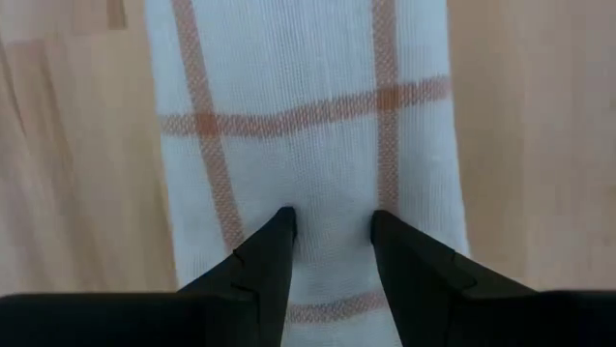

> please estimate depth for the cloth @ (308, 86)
approximately 4.1 inches
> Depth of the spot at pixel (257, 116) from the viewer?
approximately 4.1 inches
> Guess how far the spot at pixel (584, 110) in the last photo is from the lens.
approximately 4.4 inches
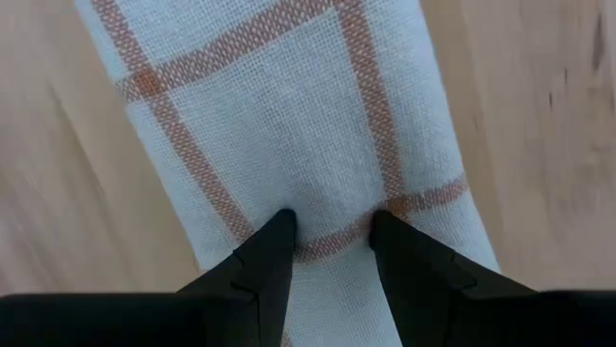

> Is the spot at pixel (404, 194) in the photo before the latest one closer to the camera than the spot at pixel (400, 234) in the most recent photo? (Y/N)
N
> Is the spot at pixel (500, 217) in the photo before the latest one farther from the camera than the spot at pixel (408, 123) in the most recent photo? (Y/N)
Y
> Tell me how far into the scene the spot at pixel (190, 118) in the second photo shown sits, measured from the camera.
approximately 3.6 inches
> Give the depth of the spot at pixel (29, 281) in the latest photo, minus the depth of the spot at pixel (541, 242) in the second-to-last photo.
-0.9 inches
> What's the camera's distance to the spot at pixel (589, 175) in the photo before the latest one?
approximately 4.5 inches
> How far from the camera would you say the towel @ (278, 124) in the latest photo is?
approximately 3.7 inches
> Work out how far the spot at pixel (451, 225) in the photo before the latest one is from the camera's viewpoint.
approximately 4.4 inches
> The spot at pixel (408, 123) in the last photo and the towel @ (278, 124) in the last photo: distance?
approximately 1.5 inches
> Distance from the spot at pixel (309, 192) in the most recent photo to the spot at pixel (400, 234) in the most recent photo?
approximately 1.2 inches
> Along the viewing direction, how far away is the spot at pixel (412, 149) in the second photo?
approximately 3.7 inches
